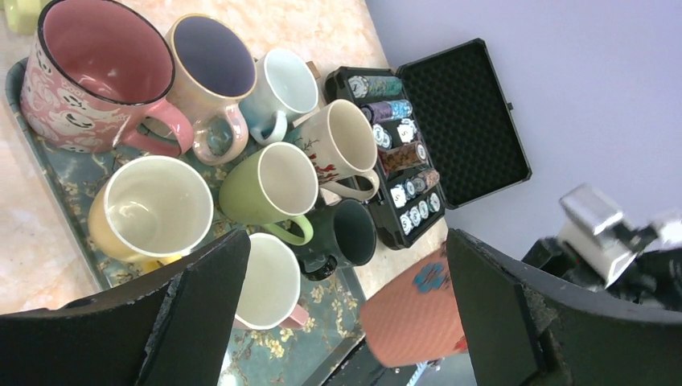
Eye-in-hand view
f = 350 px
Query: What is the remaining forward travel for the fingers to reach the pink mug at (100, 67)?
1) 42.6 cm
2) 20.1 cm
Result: 2) 20.1 cm
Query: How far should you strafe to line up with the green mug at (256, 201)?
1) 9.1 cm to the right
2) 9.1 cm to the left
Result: 2) 9.1 cm to the left
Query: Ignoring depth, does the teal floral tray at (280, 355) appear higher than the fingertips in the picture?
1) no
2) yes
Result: 1) no
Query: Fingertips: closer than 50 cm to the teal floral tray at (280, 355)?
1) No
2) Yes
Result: 2) Yes
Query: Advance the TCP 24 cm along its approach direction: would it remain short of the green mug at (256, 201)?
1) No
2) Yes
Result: 1) No
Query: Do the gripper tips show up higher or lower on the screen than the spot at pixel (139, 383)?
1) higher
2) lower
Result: 1) higher
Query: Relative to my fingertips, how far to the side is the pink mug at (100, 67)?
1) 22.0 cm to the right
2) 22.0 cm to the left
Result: 2) 22.0 cm to the left
